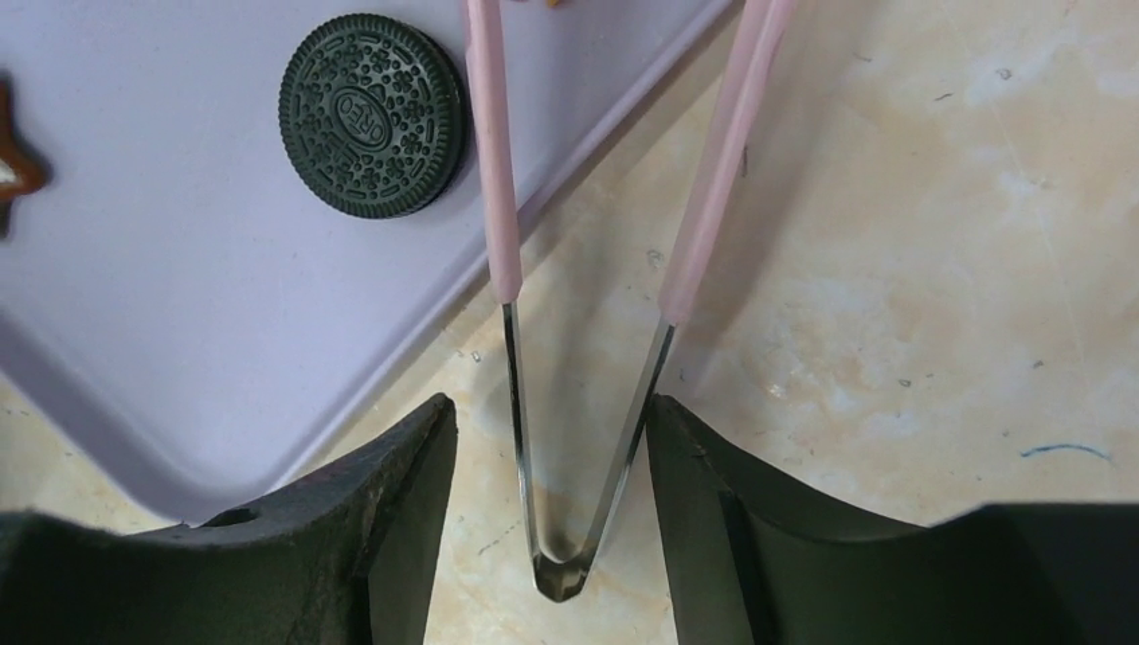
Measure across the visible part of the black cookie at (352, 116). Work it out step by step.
Real size ≈ 4.7 cm
Edges: (278, 116), (468, 116)
Apparent size = 468 - 278 = 190 px
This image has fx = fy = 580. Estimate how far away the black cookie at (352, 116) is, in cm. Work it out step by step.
Depth = focal length · real size / apparent size = 580 · 4.7 / 190 = 14.3 cm
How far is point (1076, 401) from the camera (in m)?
0.135
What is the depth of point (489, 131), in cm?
13.4
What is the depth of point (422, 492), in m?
0.112
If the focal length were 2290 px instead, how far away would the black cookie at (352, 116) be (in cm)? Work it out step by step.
Depth = focal length · real size / apparent size = 2290 · 4.7 / 190 = 56.6 cm
